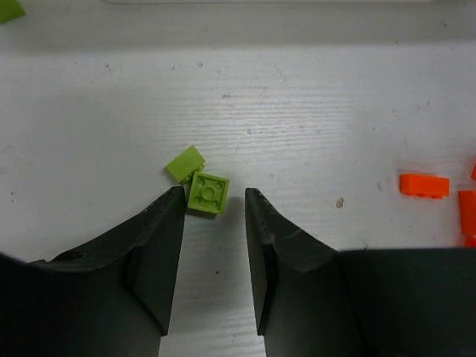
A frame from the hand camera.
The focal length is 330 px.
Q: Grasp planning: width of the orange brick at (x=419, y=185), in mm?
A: Something like 12mm.
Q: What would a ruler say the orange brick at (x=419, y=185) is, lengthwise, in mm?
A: It's 26mm long.
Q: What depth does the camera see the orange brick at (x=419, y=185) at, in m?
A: About 0.173m from the camera.
